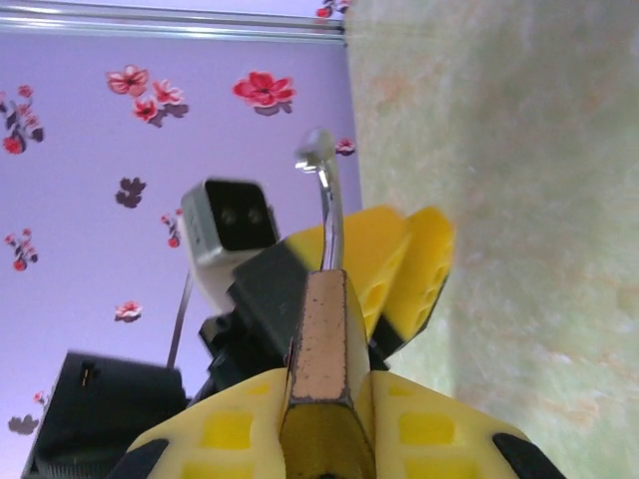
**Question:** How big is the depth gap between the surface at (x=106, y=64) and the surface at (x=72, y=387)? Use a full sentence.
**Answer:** The surface at (x=106, y=64) is more remote from the camera than the surface at (x=72, y=387) by 19.9 inches.

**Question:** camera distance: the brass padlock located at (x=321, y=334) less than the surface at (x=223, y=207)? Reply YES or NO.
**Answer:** YES

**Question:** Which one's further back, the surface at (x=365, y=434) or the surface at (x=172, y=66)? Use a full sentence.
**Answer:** In terms of distance to the camera, between the surface at (x=365, y=434) and the surface at (x=172, y=66) the larger belongs to the surface at (x=172, y=66).

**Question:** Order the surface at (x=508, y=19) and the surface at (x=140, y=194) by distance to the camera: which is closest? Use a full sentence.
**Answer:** In the comparison between the surface at (x=508, y=19) and the surface at (x=140, y=194), the closer to the camera is the surface at (x=508, y=19).

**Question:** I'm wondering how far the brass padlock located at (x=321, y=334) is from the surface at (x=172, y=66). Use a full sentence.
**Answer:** The vector from the surface at (x=172, y=66) to the brass padlock located at (x=321, y=334) has a length of 30.2 inches.

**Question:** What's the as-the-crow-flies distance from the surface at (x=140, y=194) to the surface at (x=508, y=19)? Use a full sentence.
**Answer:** The vector from the surface at (x=140, y=194) to the surface at (x=508, y=19) has a length of 24.1 inches.

